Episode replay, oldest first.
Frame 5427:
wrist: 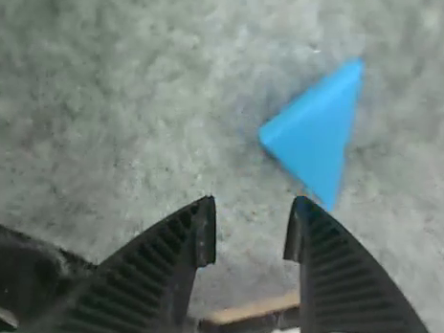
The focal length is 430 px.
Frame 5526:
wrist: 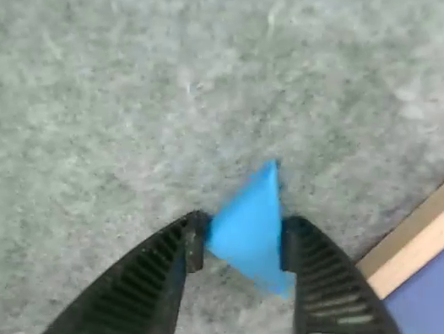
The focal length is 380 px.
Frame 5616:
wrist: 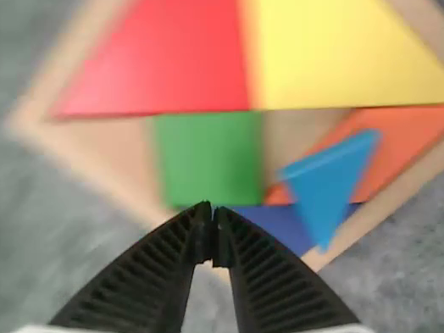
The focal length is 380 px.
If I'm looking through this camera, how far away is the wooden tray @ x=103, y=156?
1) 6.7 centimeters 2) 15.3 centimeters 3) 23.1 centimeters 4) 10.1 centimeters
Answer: 2) 15.3 centimeters
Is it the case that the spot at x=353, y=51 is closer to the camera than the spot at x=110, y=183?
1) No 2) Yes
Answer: 2) Yes
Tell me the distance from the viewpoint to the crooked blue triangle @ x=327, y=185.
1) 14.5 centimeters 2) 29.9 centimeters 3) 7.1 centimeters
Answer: 1) 14.5 centimeters
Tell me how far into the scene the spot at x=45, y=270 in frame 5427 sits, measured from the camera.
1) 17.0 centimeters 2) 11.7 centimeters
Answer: 1) 17.0 centimeters
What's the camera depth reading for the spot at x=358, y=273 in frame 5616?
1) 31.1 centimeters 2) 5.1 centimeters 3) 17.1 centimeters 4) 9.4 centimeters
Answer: 3) 17.1 centimeters
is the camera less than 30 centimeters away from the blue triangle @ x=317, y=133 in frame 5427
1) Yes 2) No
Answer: 1) Yes
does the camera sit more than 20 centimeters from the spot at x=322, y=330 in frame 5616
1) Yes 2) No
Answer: 2) No
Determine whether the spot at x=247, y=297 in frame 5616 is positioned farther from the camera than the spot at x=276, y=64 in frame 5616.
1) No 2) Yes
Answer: 1) No
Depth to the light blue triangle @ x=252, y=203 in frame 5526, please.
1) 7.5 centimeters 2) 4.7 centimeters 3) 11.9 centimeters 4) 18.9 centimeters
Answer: 3) 11.9 centimeters
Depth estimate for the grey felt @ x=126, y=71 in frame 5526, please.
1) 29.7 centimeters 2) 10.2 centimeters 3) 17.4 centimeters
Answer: 2) 10.2 centimeters
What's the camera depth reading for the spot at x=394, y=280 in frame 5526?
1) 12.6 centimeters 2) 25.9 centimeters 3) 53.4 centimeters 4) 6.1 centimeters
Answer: 1) 12.6 centimeters
